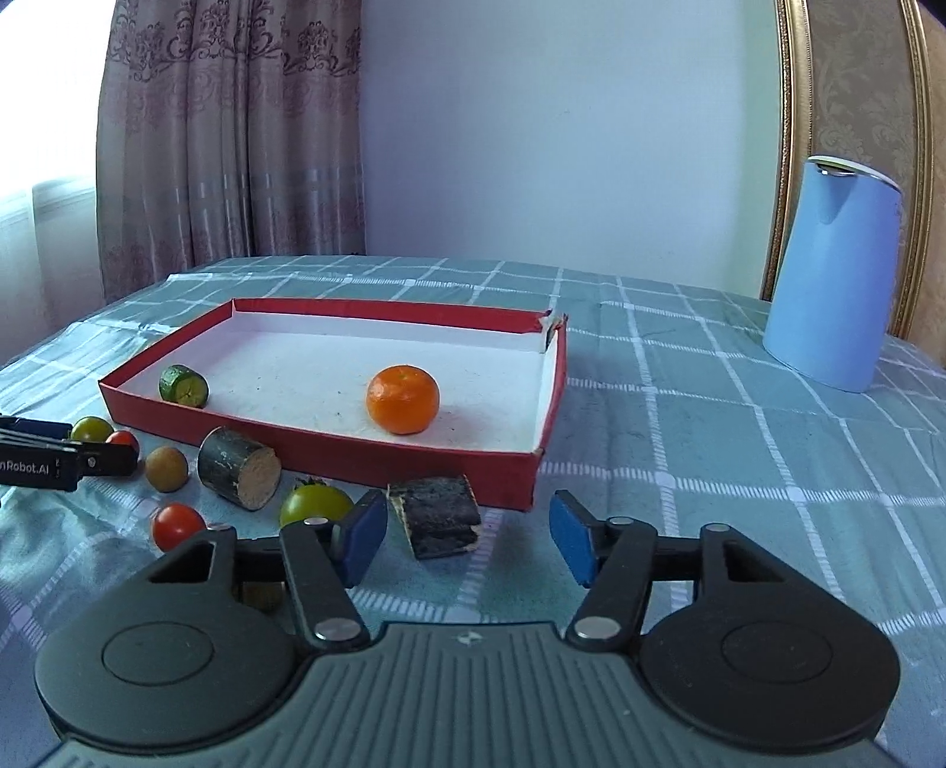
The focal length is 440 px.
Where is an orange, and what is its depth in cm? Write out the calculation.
Location: (402, 398)
Endpoints: (366, 399), (439, 399)
Size in pixels = 439 - 366 = 73 px
True size: about 4.3 cm
Depth = focal length * true size / size in pixels = 440 * 4.3 / 73 = 25.9 cm
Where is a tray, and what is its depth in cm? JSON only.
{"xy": [287, 369], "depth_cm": 33.4}
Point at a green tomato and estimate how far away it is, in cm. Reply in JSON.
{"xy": [313, 500], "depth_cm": 17.1}
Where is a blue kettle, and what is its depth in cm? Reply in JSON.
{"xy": [832, 299], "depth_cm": 32.3}
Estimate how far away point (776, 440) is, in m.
0.262
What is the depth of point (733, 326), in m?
0.470
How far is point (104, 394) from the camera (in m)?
0.247
